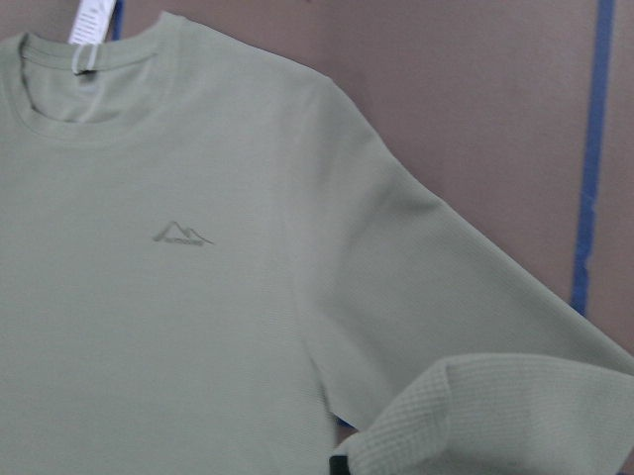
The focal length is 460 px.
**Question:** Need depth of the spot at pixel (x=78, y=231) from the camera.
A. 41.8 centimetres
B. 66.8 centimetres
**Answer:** A

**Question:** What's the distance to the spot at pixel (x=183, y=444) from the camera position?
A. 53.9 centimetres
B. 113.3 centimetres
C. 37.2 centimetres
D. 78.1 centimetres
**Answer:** C

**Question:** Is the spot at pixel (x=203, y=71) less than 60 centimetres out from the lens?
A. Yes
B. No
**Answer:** A

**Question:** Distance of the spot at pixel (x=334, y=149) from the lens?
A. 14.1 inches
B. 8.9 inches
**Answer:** A

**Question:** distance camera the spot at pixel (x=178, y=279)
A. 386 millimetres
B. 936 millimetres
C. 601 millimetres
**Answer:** A

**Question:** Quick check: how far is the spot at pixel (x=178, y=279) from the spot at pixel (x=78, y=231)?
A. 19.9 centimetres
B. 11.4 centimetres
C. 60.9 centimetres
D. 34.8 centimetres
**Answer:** B

